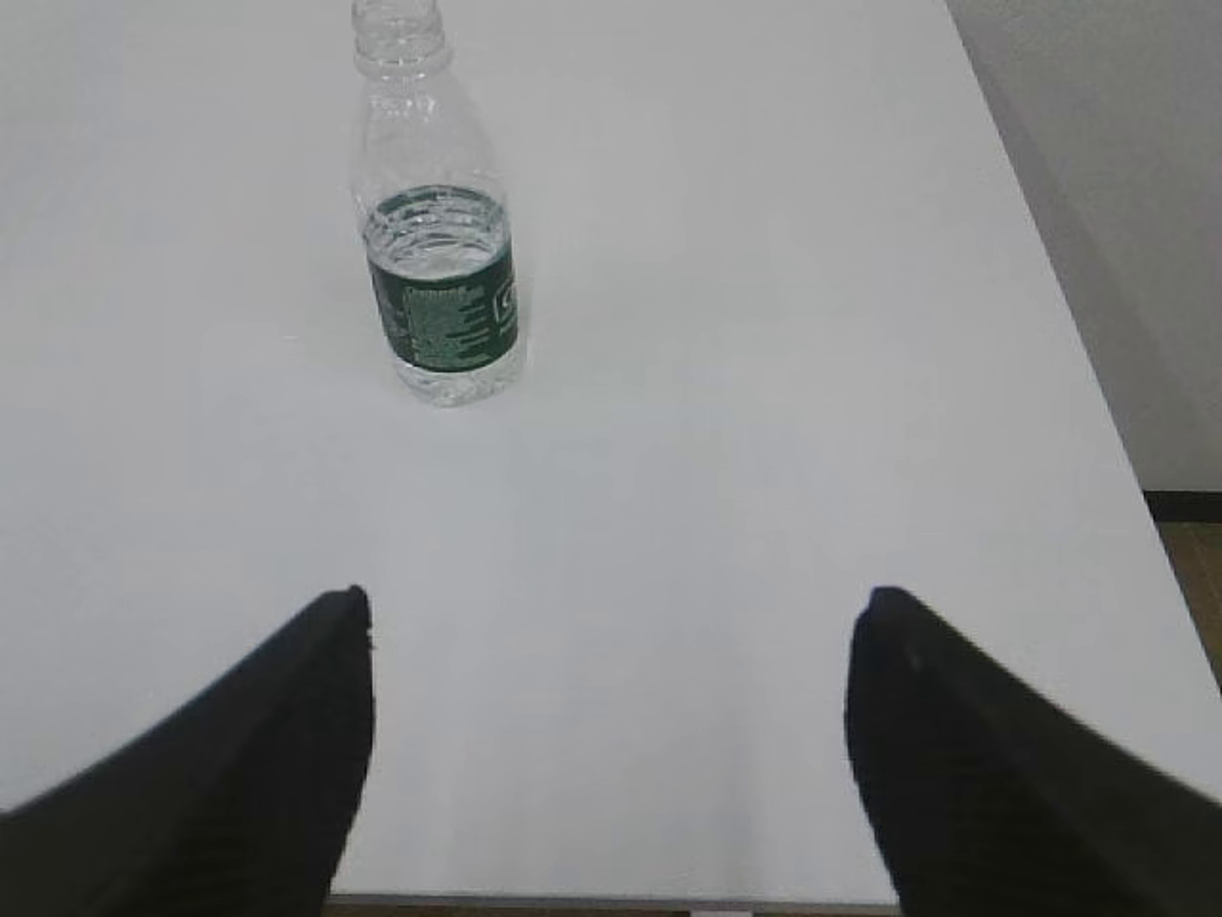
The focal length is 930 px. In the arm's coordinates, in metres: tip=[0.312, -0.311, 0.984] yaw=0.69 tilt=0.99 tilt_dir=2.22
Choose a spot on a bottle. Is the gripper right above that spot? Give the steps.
Bottle: at (426, 186)
Where the gripper would land: (551, 867)
Error right in the picture ≈ -0.053 m
Error up in the picture ≈ 0.219 m
Picture right, in the arm's axes = (cos(yaw), sin(yaw)) = (cos(0.69), sin(0.69)) = (0.771, 0.637)
Picture up, in the arm's axes = (-sin(yaw), cos(yaw)) = (-0.637, 0.771)
Move = error right × picture right + error up × picture up = -0.053 × (0.771, 0.637) + 0.219 × (-0.637, 0.771) = (-0.180, 0.135) m
Target = tip + move = (0.312, -0.311) + (-0.180, 0.135) = (0.132, -0.176) m
Length of the move = √((-0.180)² + 0.135²) = 0.225 m
Lined up (within 0.02 m)? 0.225 ≥ 0.02, so no
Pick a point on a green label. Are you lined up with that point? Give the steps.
Green label: at (455, 323)
Where the gripper would land: (551, 867)
Error right in the picture ≈ -0.043 m
Error up in the picture ≈ 0.196 m
Picture right, in the arm's axes = (cos(yaw), sin(yaw)) = (cos(0.69), sin(0.69)) = (0.771, 0.637)
Picture up, in the arm's axes = (-sin(yaw), cos(yaw)) = (-0.637, 0.771)
Move = error right × picture right + error up × picture up = -0.043 × (0.771, 0.637) + 0.196 × (-0.637, 0.771) = (-0.158, 0.124) m
Target = tip + move = (0.312, -0.311) + (-0.158, 0.124) = (0.154, -0.187) m
Length of the move = √((-0.158)² + 0.124²) = 0.201 m
Lined up (within 0.02 m)? 0.201 ≥ 0.02, so no
